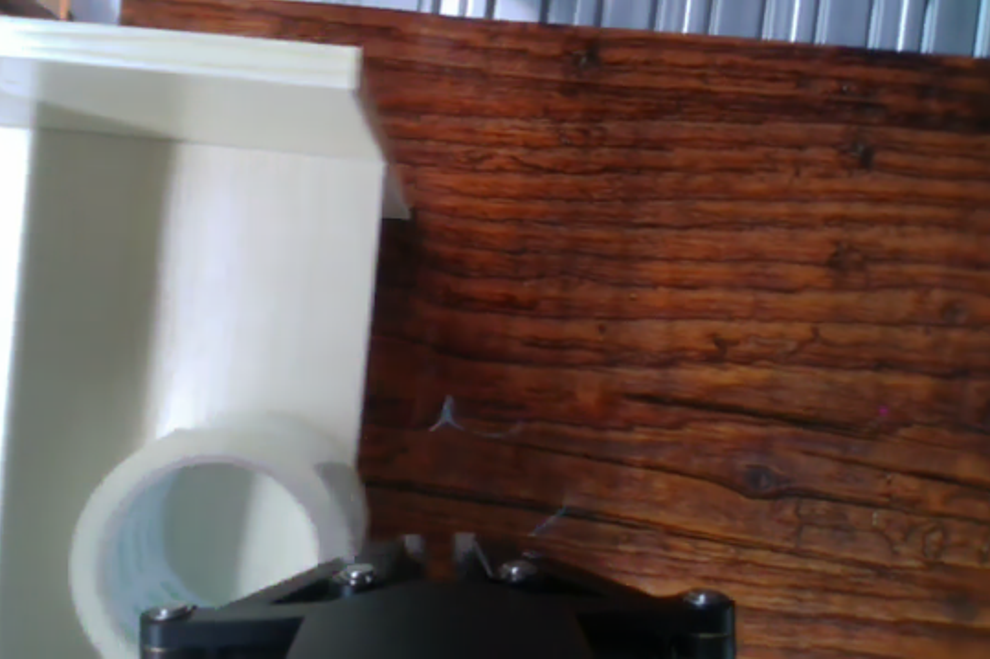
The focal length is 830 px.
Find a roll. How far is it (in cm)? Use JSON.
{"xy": [166, 503], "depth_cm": 35.2}
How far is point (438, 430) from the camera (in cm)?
61.4
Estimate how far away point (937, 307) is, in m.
0.613
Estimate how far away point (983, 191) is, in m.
0.611
